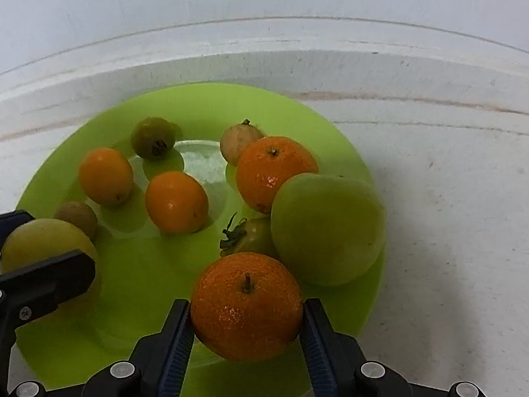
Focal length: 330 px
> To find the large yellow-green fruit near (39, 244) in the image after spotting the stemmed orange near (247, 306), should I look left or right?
Left
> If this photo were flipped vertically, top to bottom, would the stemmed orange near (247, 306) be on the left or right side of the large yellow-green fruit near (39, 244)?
Right
